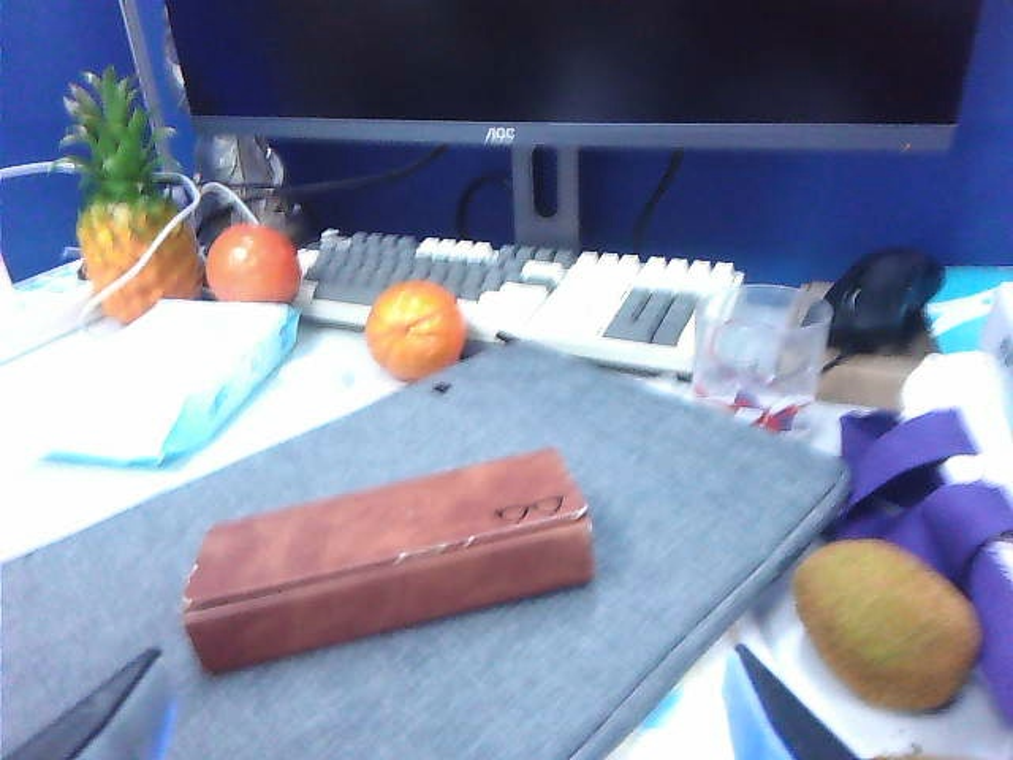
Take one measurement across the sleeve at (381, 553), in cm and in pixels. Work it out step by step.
Real span ≈ 37.6 cm
Endpoints: (27, 553), (800, 553)
Apparent span = 800 - 27 = 773 px
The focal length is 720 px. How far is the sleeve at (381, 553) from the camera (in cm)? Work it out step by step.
Depth = focal length × real span / apparent span = 720 × 37.6 / 773 = 35.0 cm
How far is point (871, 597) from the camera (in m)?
0.277
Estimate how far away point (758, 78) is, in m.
0.475
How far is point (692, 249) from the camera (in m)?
0.668
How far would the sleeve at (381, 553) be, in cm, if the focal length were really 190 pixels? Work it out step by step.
Depth = focal length × real span / apparent span = 190 × 37.6 / 773 = 9.2 cm
